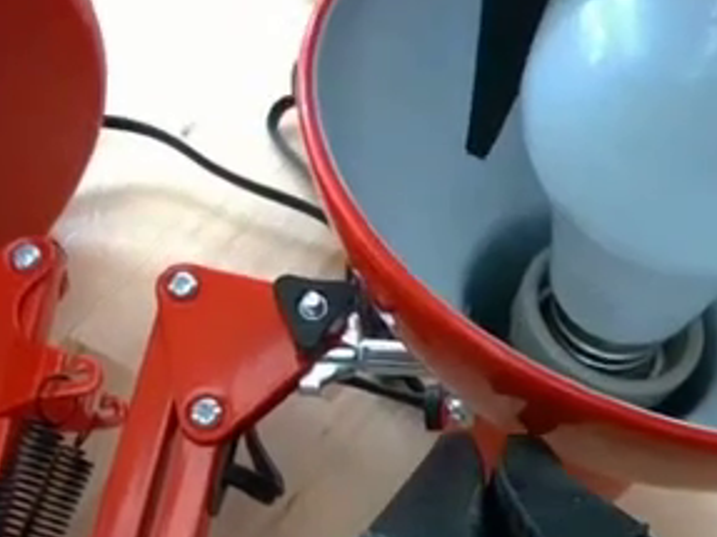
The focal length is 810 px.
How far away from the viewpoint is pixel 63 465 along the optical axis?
0.583 ft

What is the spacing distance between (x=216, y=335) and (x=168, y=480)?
29 mm

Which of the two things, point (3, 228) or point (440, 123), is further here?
point (3, 228)

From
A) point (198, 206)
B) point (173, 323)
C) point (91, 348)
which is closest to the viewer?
point (173, 323)

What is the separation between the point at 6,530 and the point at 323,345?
0.249 ft

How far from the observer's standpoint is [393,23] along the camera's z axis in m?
0.16

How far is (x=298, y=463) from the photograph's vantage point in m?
0.24

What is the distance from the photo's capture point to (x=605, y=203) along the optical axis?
11.6 cm

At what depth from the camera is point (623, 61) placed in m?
0.11

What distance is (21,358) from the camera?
0.18 meters

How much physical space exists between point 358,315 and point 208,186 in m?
0.16

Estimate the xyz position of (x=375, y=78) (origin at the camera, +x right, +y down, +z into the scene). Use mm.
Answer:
(4, -35, 156)

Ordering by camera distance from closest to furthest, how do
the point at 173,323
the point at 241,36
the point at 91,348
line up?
the point at 173,323 → the point at 91,348 → the point at 241,36

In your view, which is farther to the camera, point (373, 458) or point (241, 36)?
point (241, 36)

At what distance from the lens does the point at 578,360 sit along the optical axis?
0.15m

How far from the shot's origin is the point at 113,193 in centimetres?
30.6

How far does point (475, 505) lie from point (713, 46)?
0.07 metres

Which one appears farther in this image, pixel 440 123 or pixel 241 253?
pixel 241 253

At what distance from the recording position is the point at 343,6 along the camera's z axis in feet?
0.48

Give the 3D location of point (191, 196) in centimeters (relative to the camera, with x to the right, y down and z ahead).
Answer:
(-6.1, -2.6, 30.5)

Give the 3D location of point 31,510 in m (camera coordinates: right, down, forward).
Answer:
(-0.069, 0.051, 0.171)

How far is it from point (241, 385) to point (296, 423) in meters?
0.09

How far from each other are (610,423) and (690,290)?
1.59 inches
